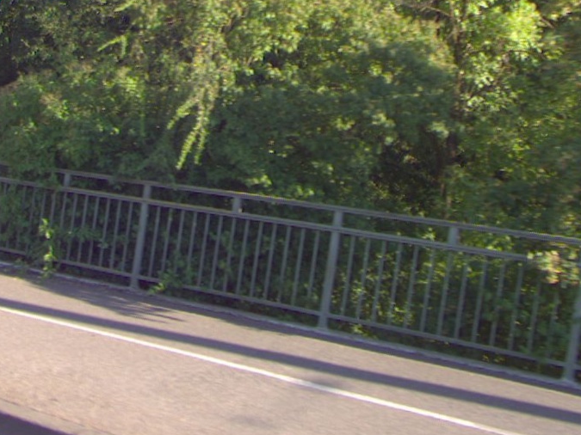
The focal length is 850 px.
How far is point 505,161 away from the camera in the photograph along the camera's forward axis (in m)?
13.6

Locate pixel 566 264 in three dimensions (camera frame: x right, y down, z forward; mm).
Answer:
(2304, 375, 8017)

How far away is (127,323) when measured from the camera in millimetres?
7628

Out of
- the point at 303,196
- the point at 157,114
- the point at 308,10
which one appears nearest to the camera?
the point at 303,196

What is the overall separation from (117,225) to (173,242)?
93 cm

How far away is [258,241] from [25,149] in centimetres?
294

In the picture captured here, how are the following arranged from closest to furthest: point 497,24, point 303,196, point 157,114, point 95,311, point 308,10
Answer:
point 95,311 < point 303,196 < point 308,10 < point 157,114 < point 497,24

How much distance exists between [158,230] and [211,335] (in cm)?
218

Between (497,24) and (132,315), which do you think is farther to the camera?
(497,24)

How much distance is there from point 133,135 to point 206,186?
1.01m

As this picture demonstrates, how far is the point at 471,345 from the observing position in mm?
8418

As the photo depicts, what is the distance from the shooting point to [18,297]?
8.06 m

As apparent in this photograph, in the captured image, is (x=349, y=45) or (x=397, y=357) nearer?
(x=397, y=357)

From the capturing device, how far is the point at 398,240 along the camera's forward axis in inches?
388

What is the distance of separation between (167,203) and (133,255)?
103 cm

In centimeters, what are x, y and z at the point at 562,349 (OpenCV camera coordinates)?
(229, 110, 814)

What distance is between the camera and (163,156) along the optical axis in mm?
9504

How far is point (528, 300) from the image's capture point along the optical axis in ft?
27.4

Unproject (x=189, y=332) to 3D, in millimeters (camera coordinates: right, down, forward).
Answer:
(-913, 998, 7671)

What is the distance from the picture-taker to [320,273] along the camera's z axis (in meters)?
9.33

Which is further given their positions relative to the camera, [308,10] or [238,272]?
[308,10]

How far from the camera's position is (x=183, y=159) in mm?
8670

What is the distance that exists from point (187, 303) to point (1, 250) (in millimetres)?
2636
